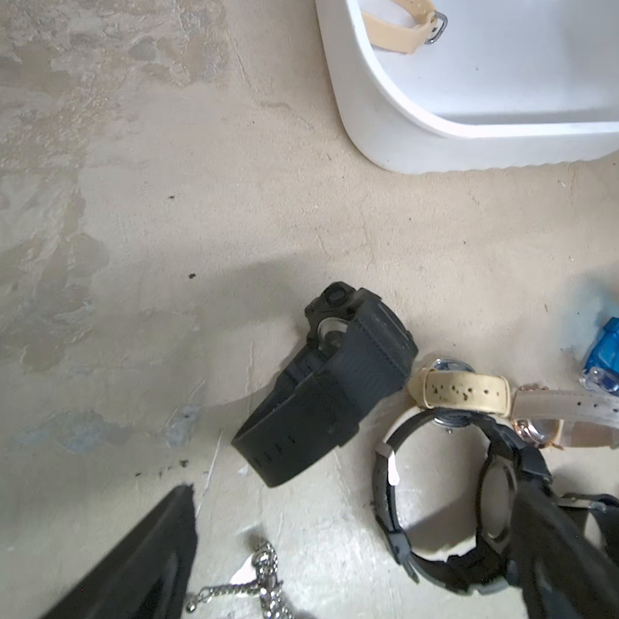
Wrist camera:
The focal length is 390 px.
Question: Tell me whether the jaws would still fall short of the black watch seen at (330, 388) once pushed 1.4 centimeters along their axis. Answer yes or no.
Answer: Yes

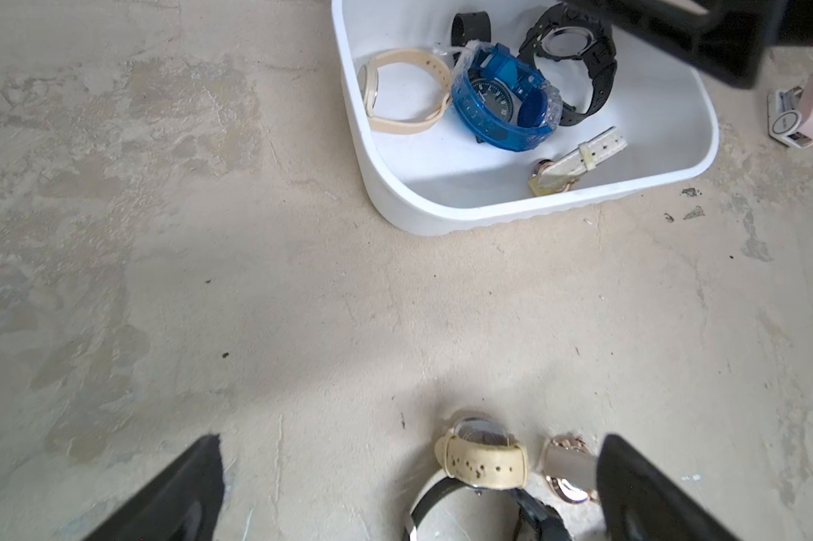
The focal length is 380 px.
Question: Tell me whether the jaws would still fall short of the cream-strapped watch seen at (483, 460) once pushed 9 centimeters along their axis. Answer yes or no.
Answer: No

